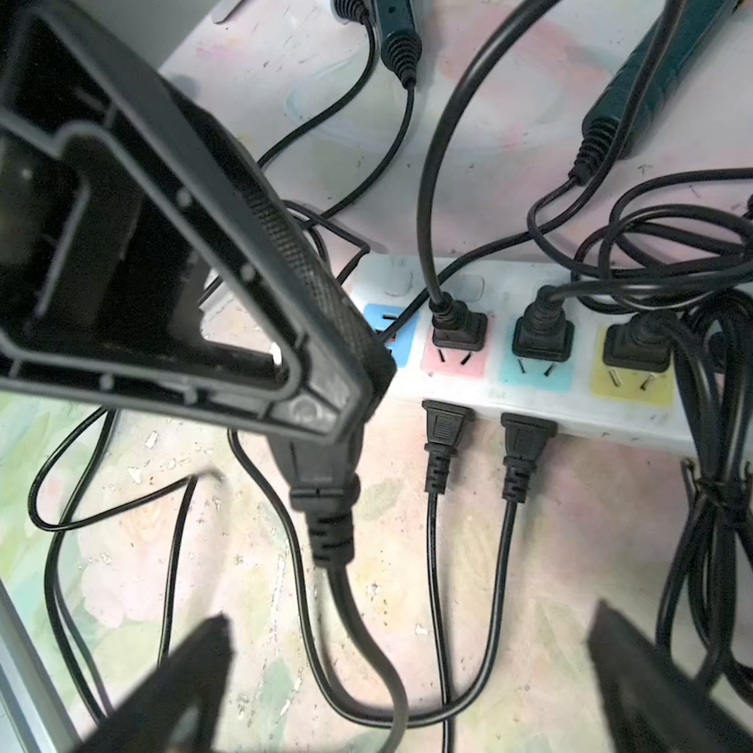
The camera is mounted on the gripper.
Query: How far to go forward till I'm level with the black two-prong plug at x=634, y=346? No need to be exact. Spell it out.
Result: Eleven centimetres
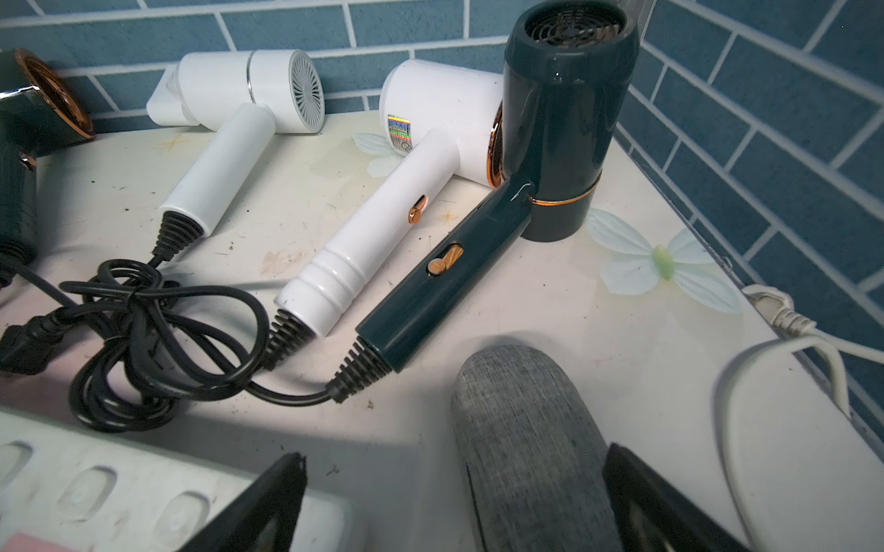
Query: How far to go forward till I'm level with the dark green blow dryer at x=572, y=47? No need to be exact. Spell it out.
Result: Eleven centimetres
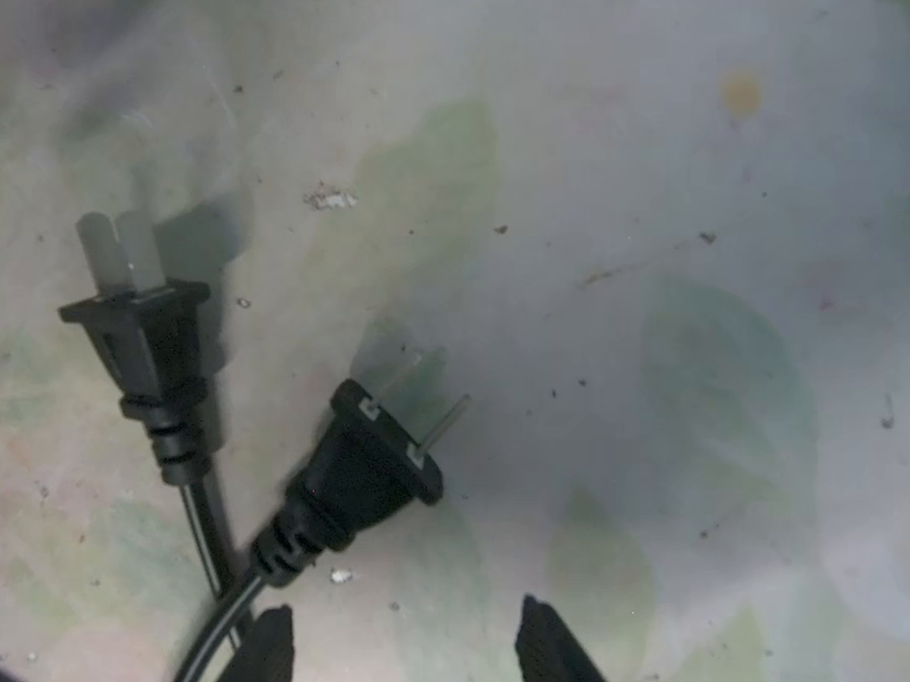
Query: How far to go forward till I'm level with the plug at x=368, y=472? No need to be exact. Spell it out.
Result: Two centimetres
